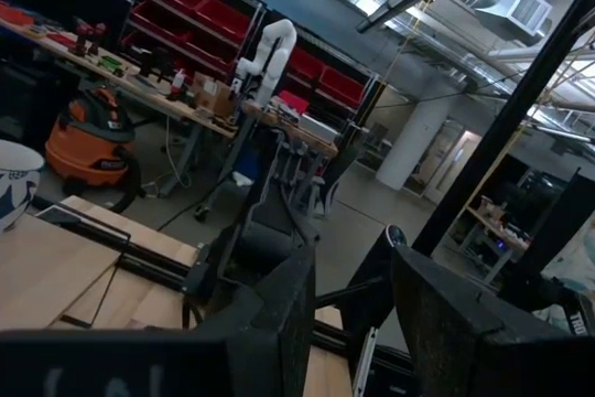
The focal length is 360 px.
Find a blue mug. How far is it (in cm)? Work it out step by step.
Pixel: (6, 163)
Edges: (7, 141), (7, 229)
Span in the image = 229 - 141 = 88 px
Real span ≈ 11.9 cm
Depth = focal length * real span / span in the image = 360 * 11.9 / 88 = 48.7 cm
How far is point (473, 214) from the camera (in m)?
5.352
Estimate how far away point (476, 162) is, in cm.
71.3
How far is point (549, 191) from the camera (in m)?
4.982
